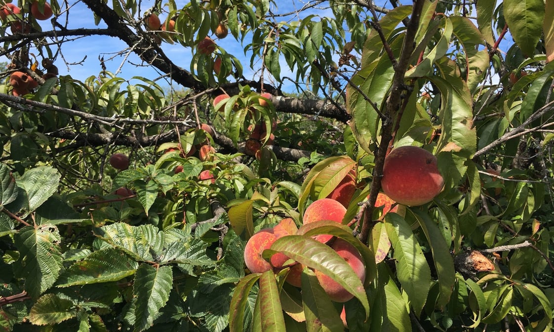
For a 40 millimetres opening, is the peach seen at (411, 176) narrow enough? No
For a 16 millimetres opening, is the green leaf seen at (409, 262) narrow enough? No
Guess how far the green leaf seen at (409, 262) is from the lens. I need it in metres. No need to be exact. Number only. 0.44
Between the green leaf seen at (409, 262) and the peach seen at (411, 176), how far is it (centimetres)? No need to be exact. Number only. 9
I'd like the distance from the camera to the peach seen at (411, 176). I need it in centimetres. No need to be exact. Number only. 44
